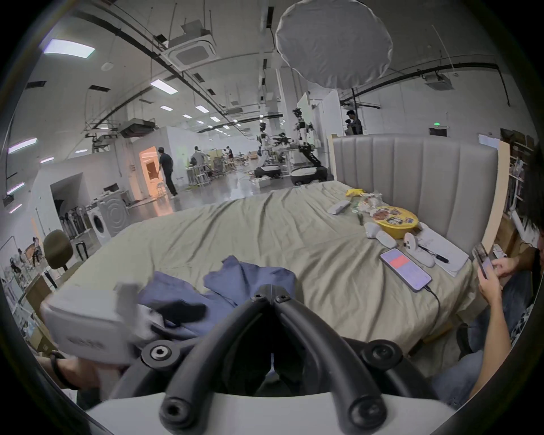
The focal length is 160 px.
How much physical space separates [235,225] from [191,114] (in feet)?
26.863

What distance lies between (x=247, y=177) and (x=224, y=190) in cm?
132.8

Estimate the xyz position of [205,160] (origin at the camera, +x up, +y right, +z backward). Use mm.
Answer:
(2355, -2767, -6024)

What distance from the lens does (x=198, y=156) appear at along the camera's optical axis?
5768 millimetres

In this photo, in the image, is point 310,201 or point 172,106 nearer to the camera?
point 310,201

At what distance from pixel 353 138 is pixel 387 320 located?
0.968 meters

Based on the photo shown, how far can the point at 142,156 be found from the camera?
18.377 feet

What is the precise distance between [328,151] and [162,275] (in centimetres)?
374.3

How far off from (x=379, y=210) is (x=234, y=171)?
683.4 centimetres

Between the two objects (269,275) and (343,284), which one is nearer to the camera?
(343,284)

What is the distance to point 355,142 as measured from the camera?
81.9cm

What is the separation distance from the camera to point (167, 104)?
531.6cm

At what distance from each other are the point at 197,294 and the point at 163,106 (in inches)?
351.28

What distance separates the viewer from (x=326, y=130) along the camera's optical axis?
121.82 inches

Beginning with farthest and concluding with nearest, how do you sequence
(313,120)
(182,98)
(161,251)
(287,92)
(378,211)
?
(182,98) → (287,92) → (313,120) → (161,251) → (378,211)

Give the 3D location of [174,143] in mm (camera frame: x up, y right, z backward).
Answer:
(3373, -4461, -5960)

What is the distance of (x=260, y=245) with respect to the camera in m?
0.578

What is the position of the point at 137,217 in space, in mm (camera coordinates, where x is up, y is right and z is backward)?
(8, -3822, -3534)

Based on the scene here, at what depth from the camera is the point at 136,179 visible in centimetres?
569.5

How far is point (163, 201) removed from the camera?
4.704m

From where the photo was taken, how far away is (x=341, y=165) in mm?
1061

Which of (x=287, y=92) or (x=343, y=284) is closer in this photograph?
(x=343, y=284)

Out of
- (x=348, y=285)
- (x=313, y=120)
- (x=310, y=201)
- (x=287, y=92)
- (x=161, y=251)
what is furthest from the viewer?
(x=287, y=92)
